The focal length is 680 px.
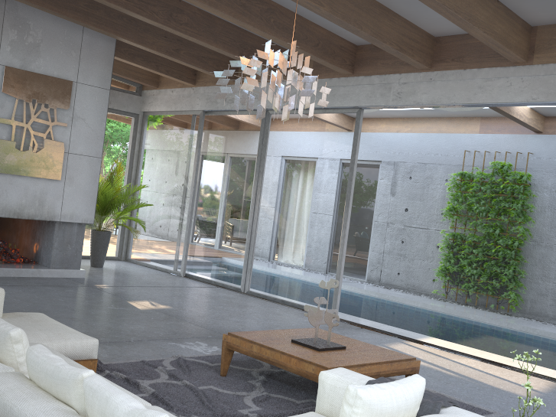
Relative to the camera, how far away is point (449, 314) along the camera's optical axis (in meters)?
11.1

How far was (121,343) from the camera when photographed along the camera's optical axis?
592cm

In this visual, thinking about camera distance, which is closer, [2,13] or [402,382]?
[402,382]

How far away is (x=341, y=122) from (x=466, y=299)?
4653mm

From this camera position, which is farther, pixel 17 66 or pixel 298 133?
pixel 298 133

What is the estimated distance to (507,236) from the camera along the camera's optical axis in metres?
11.4

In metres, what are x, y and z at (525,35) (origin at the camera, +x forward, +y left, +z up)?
(6.87, -2.51, 1.75)

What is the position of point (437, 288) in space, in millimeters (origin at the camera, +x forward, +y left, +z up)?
(12467, -2934, -1467)

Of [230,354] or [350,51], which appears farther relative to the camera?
[350,51]

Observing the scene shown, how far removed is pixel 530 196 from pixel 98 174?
6945mm

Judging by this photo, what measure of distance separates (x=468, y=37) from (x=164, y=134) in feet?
19.7

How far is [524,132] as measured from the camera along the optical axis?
1159 cm

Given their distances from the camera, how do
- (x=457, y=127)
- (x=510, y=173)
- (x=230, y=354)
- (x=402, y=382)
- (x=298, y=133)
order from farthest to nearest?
(x=457, y=127) > (x=510, y=173) > (x=298, y=133) > (x=230, y=354) > (x=402, y=382)

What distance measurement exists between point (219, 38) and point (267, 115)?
1.73m

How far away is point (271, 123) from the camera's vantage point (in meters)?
9.98

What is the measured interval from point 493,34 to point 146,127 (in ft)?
24.1

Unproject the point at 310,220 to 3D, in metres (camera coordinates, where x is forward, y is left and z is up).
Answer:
(9.23, -0.44, -0.17)

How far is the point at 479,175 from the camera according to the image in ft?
38.4

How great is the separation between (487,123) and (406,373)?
809 cm

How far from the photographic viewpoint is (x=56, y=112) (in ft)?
29.9

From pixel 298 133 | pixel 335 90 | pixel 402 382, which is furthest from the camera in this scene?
pixel 298 133

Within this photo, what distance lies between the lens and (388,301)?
11.8 m

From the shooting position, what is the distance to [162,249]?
11594 mm
